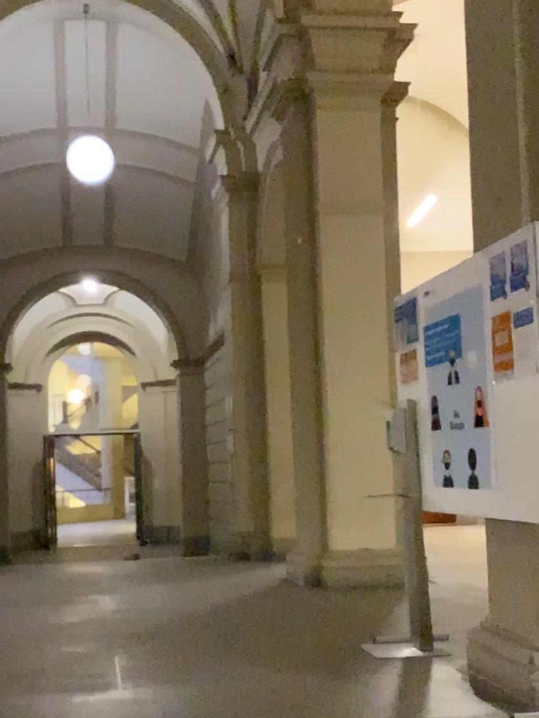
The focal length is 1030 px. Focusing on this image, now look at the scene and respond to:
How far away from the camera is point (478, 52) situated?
15.8ft

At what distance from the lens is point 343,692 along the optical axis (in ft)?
14.0

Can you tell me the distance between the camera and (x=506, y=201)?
14.8ft

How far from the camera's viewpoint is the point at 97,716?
394cm

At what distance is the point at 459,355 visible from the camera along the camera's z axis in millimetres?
4850

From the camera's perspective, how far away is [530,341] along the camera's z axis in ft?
13.5

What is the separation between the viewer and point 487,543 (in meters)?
4.44

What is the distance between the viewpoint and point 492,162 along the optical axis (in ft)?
15.2

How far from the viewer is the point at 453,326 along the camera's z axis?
491 cm
